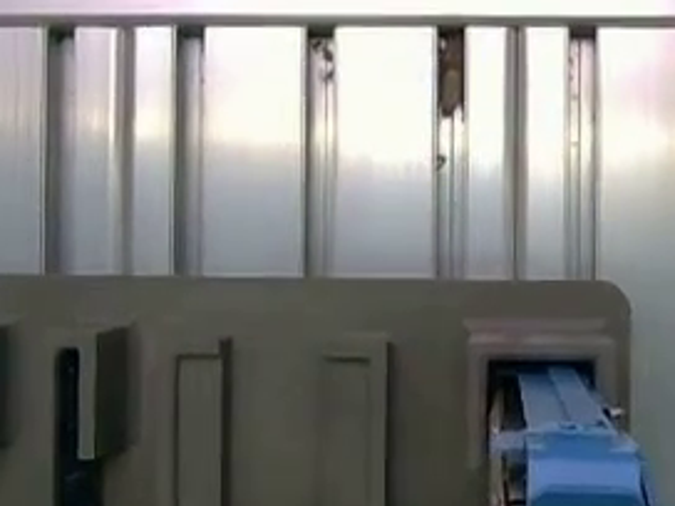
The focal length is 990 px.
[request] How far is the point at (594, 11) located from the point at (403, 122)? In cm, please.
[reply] about 7 cm
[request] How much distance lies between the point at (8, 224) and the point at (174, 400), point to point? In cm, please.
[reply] about 8 cm
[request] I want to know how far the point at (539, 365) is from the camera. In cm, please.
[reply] about 26 cm
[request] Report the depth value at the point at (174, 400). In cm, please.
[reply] about 29 cm
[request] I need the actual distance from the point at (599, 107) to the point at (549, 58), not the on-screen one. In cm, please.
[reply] about 2 cm
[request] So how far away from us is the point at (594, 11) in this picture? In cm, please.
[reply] about 29 cm
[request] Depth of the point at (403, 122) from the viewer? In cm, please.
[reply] about 30 cm
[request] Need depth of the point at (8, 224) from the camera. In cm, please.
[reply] about 32 cm
